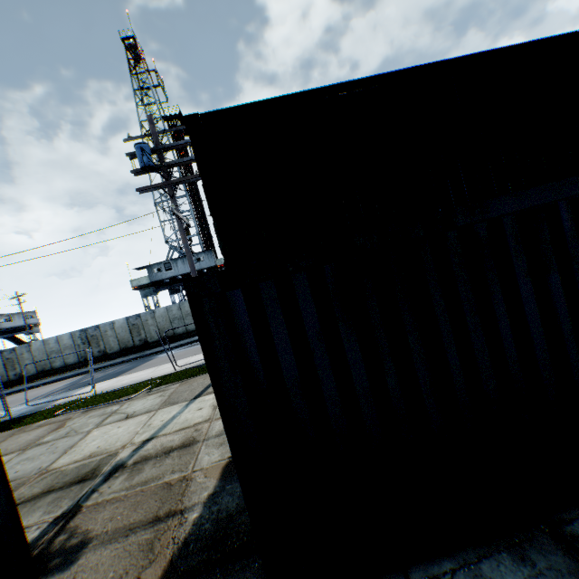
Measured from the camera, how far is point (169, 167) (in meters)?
10.8

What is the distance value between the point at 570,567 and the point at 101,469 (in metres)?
7.35

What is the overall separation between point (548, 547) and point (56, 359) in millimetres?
33252

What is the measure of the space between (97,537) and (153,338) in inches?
974

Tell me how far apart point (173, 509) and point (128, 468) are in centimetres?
220

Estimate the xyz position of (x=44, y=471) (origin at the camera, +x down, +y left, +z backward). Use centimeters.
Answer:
(419, 562, -665)

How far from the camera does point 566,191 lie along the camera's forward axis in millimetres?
2783

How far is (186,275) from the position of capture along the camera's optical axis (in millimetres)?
31625

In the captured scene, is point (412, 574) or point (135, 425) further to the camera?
point (135, 425)

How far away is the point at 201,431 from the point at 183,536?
2971mm

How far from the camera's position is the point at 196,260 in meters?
30.1

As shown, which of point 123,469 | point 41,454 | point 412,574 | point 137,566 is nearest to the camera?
point 412,574

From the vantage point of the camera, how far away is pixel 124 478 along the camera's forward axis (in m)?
5.44

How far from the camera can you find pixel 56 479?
6141 millimetres

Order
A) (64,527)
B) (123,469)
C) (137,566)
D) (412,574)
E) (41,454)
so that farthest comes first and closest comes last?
(41,454) > (123,469) > (64,527) > (137,566) > (412,574)

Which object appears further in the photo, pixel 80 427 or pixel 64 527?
pixel 80 427

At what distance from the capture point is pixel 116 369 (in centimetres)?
2102

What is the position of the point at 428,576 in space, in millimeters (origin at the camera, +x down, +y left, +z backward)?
(2471, -1195, -2490)

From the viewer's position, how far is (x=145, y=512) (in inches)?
170

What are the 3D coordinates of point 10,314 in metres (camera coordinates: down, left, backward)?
(3.24, 36.33, -37.69)

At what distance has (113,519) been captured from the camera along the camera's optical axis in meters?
4.34

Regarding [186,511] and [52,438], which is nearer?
[186,511]

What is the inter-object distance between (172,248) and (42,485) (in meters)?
30.5
